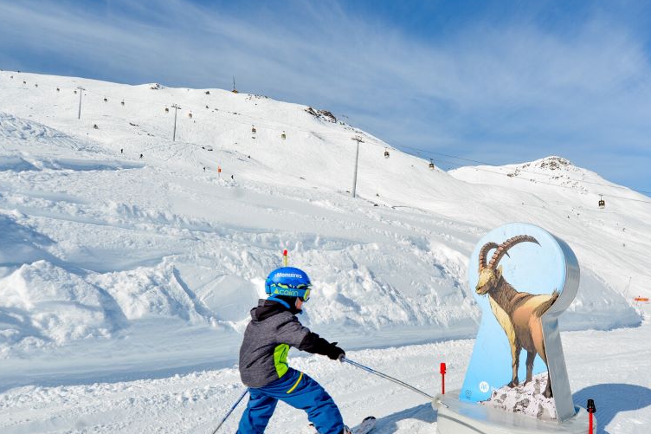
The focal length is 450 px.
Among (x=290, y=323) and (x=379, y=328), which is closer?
(x=290, y=323)

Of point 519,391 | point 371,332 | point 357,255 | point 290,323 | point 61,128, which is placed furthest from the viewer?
point 61,128

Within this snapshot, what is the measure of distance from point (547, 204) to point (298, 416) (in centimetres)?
6102

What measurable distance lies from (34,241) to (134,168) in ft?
32.5

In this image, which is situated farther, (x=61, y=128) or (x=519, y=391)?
(x=61, y=128)

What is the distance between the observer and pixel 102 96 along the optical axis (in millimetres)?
80453

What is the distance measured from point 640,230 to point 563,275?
199 ft

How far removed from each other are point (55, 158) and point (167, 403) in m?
13.0

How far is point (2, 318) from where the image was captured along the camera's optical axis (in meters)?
7.33

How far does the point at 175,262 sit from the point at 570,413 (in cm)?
813

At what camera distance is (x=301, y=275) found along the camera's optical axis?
15.8 feet

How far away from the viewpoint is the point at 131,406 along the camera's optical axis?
6159 millimetres

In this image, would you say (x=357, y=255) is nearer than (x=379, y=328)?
No

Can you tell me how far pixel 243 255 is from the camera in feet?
36.4

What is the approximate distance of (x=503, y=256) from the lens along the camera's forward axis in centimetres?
581

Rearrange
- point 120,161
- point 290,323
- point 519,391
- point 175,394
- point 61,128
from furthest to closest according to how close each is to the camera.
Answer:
point 61,128 → point 120,161 → point 175,394 → point 519,391 → point 290,323

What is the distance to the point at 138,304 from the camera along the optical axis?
8564 millimetres

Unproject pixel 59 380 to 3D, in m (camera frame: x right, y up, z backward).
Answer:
(-3.85, -2.42, -6.92)

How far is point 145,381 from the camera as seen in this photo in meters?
7.30

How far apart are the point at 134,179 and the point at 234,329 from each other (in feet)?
27.5

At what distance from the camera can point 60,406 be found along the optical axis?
238 inches

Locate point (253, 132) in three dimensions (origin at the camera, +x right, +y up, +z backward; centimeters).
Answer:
(-920, 1087, -6221)

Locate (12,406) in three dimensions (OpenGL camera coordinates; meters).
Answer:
(-3.90, -2.42, -6.01)
